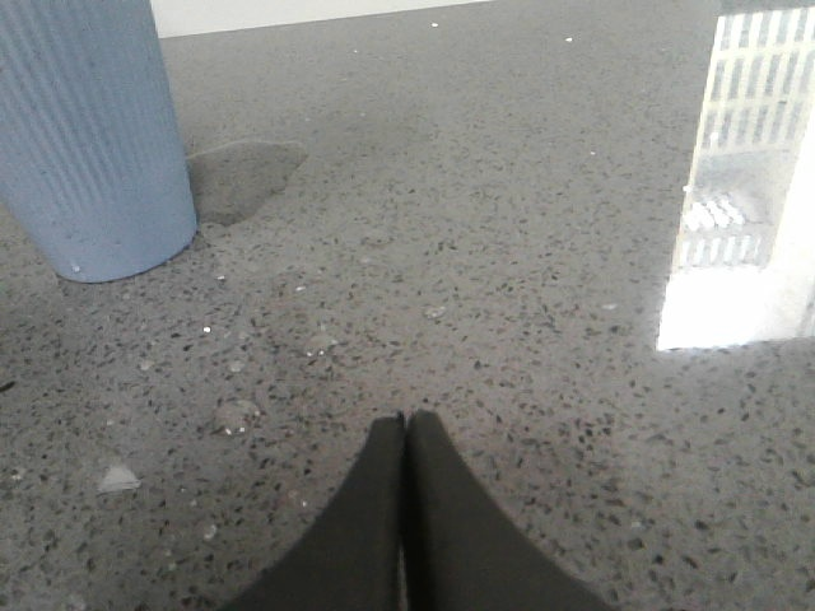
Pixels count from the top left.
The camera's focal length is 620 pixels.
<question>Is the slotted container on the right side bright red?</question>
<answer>No, it's white or cream.</answer>
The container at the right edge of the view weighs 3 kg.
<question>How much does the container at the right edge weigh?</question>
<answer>3 kg</answer>
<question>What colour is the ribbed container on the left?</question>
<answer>Blue</answer>
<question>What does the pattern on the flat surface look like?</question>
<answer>It is grey and speckled with dark and light flecks.</answer>
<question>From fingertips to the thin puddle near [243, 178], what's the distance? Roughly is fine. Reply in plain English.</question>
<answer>Looks like 207mm.</answer>
